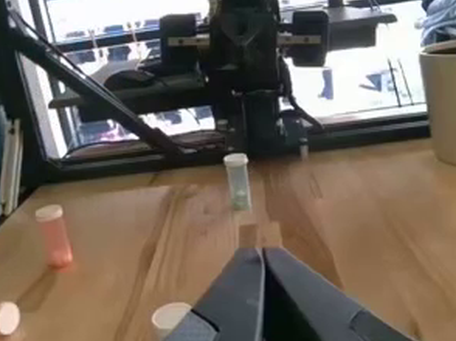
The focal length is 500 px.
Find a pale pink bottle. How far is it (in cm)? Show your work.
Pixel: (48, 216)
Edges: (48, 207), (60, 267)
Size in pixels = √((60 − 48)² + (267 − 207)²) = 61 px
Actual size ≈ 6.5 cm
Depth = focal length × actual size / size in pixels = 500 × 6.5 / 61 = 53.3 cm
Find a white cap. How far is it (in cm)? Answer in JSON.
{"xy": [8, 312], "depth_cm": 42.2}
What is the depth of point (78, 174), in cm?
78.3
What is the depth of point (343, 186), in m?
0.611
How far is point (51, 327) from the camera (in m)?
0.421
